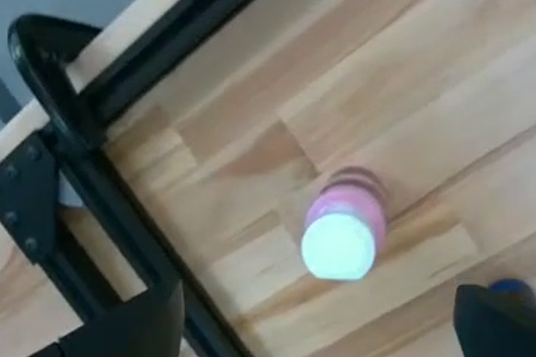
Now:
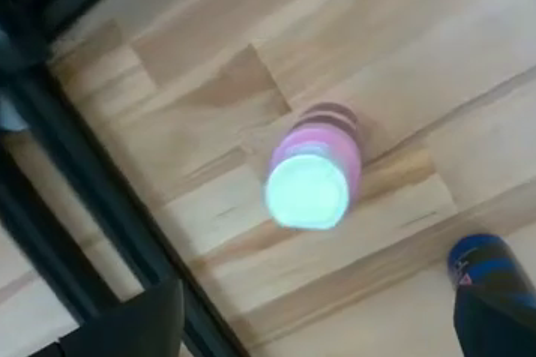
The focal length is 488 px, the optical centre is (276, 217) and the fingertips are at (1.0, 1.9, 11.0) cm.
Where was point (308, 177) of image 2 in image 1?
[338, 234]
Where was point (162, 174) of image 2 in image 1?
[205, 239]
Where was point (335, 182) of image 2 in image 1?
[363, 236]
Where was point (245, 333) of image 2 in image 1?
out of view
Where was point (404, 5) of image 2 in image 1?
[415, 76]
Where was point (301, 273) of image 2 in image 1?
[337, 326]
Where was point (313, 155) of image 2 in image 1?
[341, 213]
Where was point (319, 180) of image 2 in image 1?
[348, 236]
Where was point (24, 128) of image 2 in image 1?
[82, 204]
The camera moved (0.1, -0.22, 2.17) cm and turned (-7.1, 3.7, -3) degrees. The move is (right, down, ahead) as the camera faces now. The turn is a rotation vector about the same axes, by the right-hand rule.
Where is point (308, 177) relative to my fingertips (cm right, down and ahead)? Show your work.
In image 1: (338, 234)
Lens distortion: small
Without the rotation = (338, 234) rotated by (7.1, -3.7, 3) degrees = (307, 176)
Disparity in x = 307 - 308 = -1 px, too small to triangulate
Depth by eye: about 15.2 cm
Right of the camera = (x - centre x) * depth / focal length = (308 - 276) * 15.2 / 488 = 1.0 cm
Down from the camera = (y - centre y) * depth / focal length = (177 - 217) * 15.2 / 488 = -1.2 cm
Offset = (right, down, depth) - fingertips = (1.0, -1.2, 15.2) - (1.0, 1.9, 11.0) = (0.0, -3.1, 4.2) cm
Between the fingers? no
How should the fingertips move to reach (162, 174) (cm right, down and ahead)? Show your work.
In image 1: (205, 239)
Lens distortion: small, but the point shifts too little to triangulate reliably
Depth by eye: about 27.0 cm
Right of the camera = (x - centre x) * depth / focal length = (162 - 276) * 27.0 / 488 = -6.3 cm
Down from the camera = (y - centre y) * depth / focal length = (174 - 217) * 27.0 / 488 = -2.4 cm
Offset = (right, down, depth) - fingertips = (-6.3, -2.4, 27.0) - (1.0, 1.9, 11.0) = (-7.3, -4.3, 16.0) cm
Between the fingers? no
